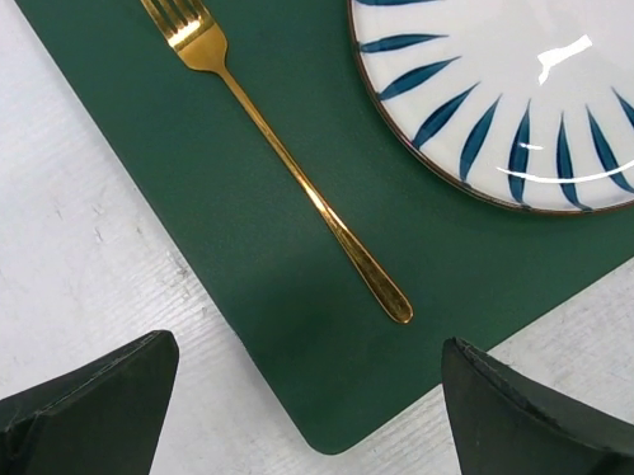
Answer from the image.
the gold fork at [175, 8] lateral side: left
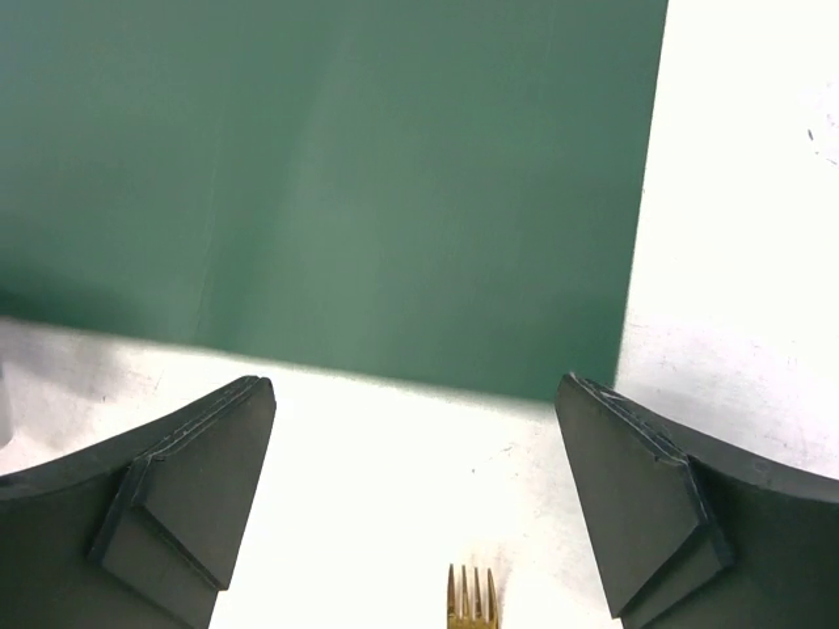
the gold fork at [467, 609] lateral side: right
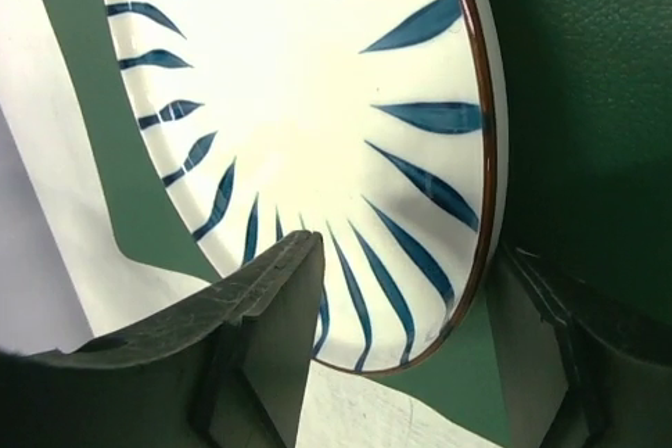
the plate at [302, 25] lateral side: left
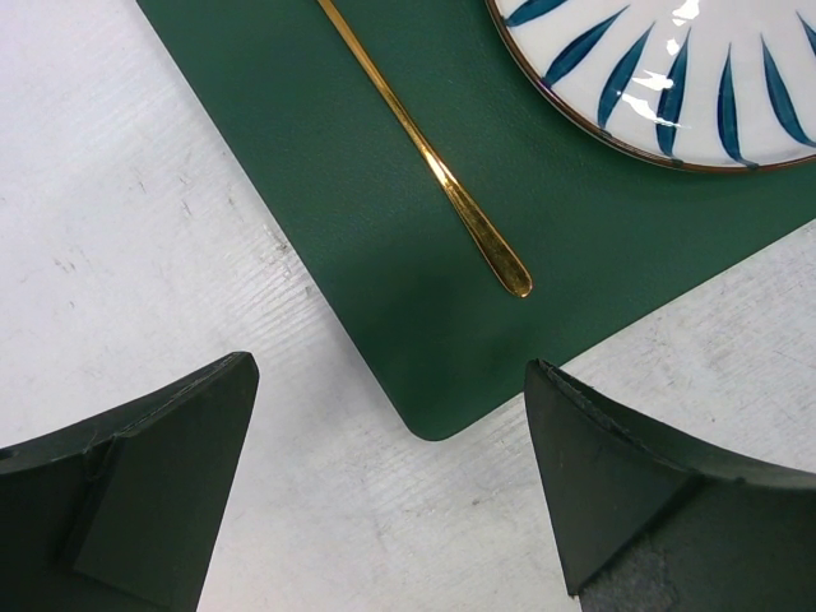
the plate at [686, 83] lateral side: right
